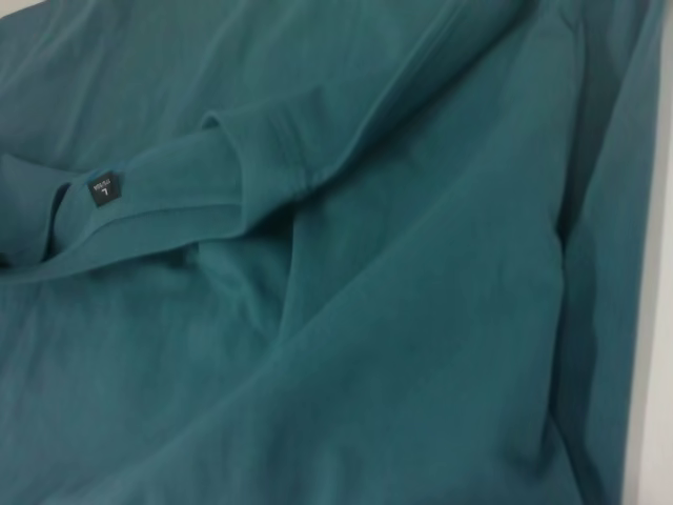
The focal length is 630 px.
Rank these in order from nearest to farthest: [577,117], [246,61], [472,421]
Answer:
[472,421], [577,117], [246,61]

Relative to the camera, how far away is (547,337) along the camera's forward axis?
218mm

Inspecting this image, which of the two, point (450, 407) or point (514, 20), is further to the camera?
point (514, 20)

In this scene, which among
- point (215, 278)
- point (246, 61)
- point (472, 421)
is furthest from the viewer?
point (246, 61)

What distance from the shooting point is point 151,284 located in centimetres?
30.7

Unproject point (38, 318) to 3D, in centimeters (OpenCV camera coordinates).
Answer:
(-16.0, 3.3, 33.7)

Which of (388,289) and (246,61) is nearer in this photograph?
(388,289)

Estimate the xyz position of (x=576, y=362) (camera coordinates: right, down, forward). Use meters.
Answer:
(0.077, 0.035, 0.213)

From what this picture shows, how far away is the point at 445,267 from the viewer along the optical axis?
0.238m

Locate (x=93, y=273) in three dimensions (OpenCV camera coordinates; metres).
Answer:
(-0.127, 0.009, 0.327)

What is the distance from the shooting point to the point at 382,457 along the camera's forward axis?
221mm

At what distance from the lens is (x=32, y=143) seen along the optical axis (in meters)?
0.418

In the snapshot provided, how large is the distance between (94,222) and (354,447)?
0.190 metres

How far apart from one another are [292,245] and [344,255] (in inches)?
1.07

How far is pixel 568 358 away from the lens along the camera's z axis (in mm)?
214

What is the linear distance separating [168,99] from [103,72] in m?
0.075

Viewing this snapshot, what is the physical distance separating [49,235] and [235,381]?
17.0 cm

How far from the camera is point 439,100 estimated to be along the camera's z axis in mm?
284

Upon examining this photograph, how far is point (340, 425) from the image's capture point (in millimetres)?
233

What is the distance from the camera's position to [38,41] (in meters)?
0.474

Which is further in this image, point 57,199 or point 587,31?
point 57,199

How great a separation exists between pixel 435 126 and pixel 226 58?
0.151 m
